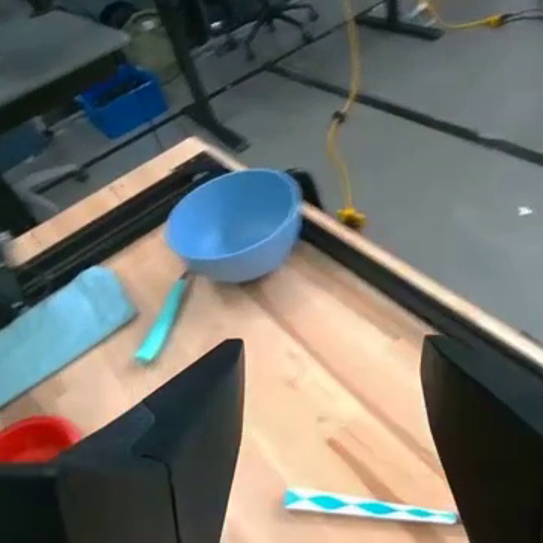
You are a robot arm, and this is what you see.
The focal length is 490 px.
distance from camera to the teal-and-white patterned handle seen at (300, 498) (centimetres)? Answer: 36.2
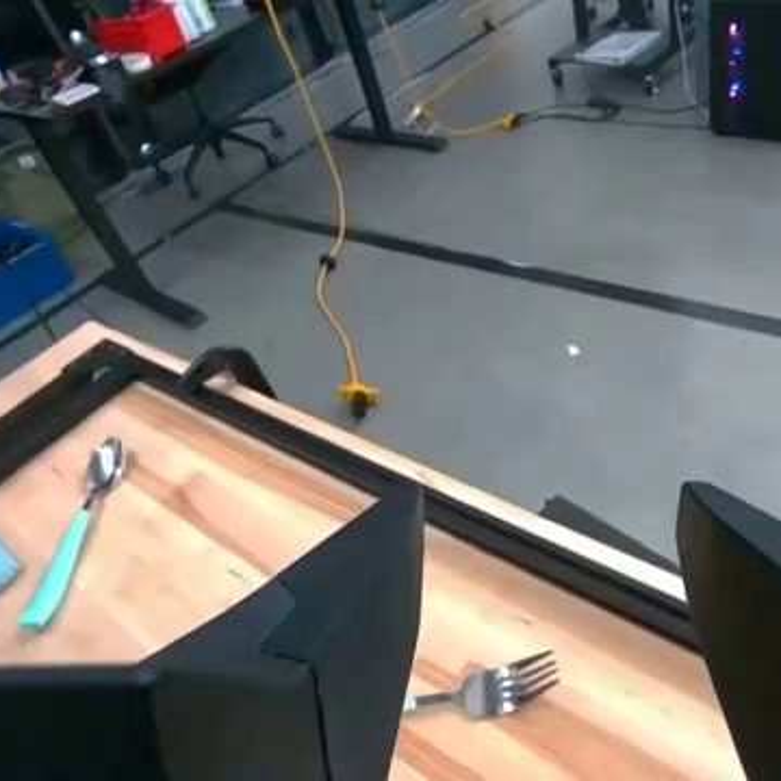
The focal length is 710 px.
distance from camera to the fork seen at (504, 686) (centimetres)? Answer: 42.7
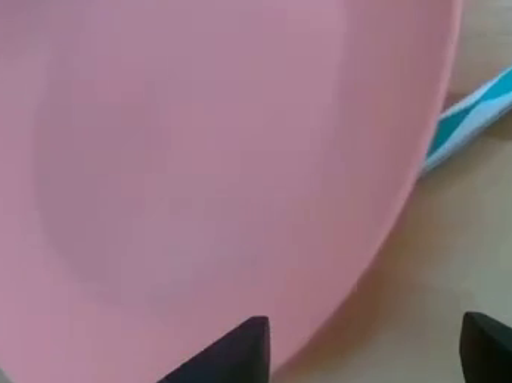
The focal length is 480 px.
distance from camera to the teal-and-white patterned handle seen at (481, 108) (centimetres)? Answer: 12.9
